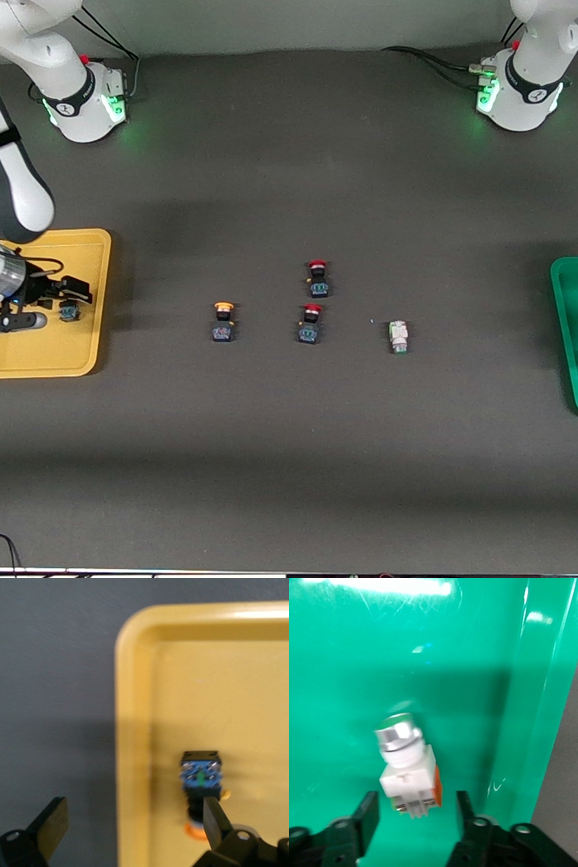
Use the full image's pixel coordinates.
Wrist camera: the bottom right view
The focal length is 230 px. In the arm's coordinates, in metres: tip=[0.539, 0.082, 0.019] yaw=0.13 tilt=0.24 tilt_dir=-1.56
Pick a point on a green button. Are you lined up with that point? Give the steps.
Green button: pixel (406, 764)
Where the gripper would land: (420, 793)
Offset right in the picture ≈ -0.004 m
Offset up in the picture ≈ 0.043 m
Picture right, in the arm's axes = (cos(yaw), sin(yaw)) = (cos(0.13), sin(0.13)) = (0.992, 0.130)
Picture up, in the arm's axes = (-sin(yaw), cos(yaw)) = (-0.130, 0.992)
Move = offset right * picture right + offset up * picture up = -0.004 * (0.992, 0.130) + 0.043 * (-0.130, 0.992) = (-0.010, 0.042) m
Goal = tip + move = (0.539, 0.082) + (-0.010, 0.042) = (0.529, 0.124) m
Length of the move = sqrt((-0.010)^2 + 0.042^2) = 0.043 m
Lined up (within 0.02 m)? 0.043 >= 0.02, so no
